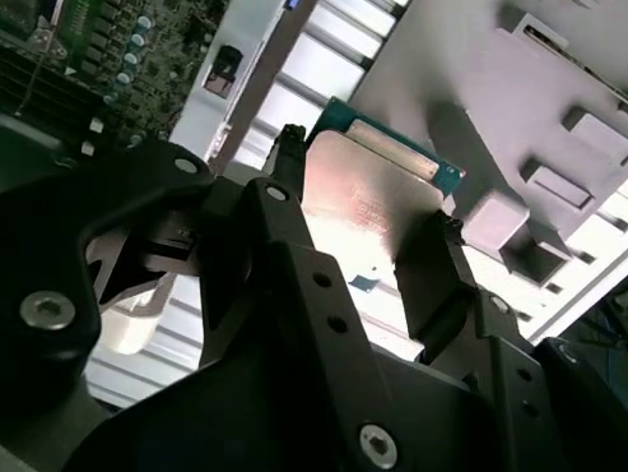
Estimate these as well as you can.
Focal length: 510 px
> Please determine how far apart pixel (x=391, y=287) and pixel (x=457, y=21) are. Measure in inches.
9.2in
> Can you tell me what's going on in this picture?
A black robotic gripper holds a computer processor chip above a light grey tray and a ribbed white surface, with a green circuit board in the upper left corner.
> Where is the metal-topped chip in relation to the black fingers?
Between the two fingers
> The cpu near (x=363, y=204) is how far from pixel (x=305, y=38) (inches)?
9.4in
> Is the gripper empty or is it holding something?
It is holding something between its two fingers.
